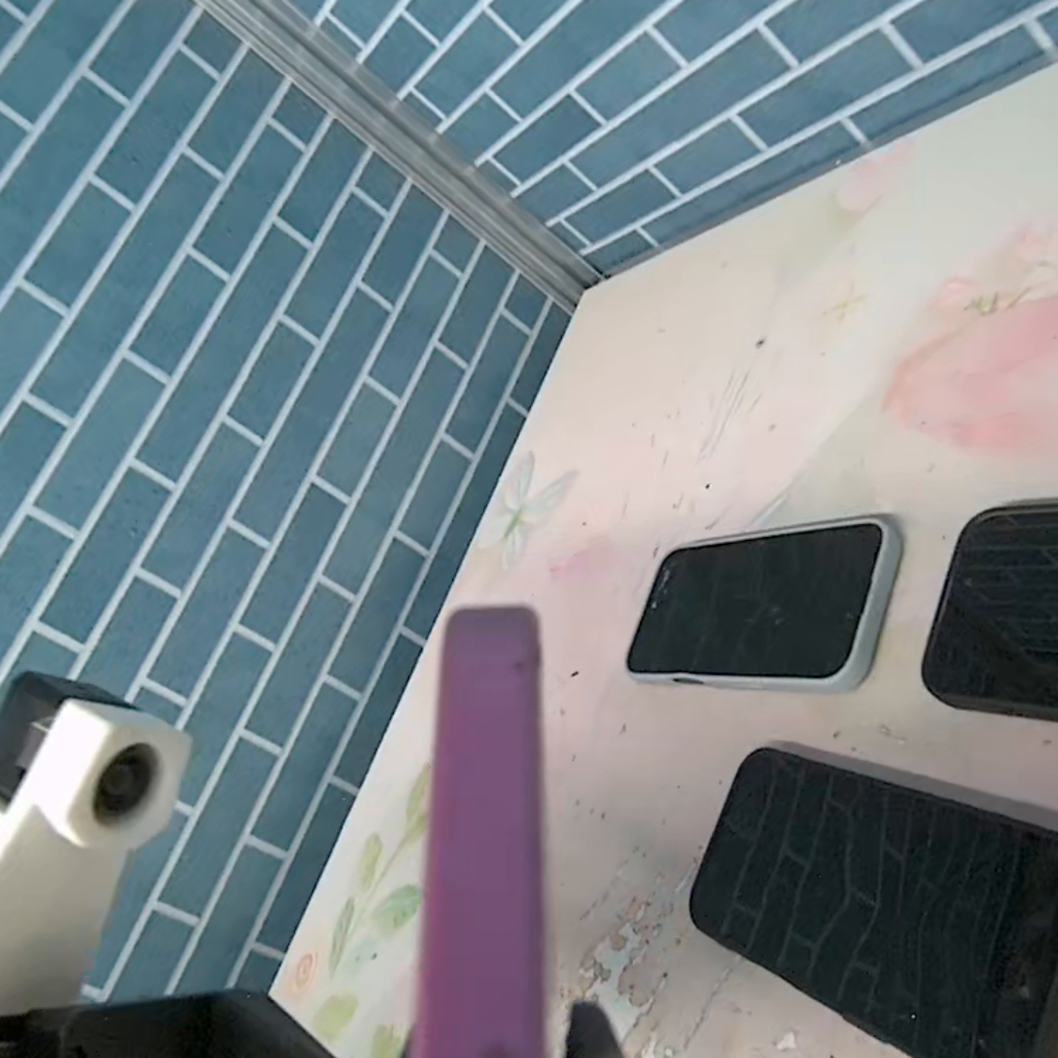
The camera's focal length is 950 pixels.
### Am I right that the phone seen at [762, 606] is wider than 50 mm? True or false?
true

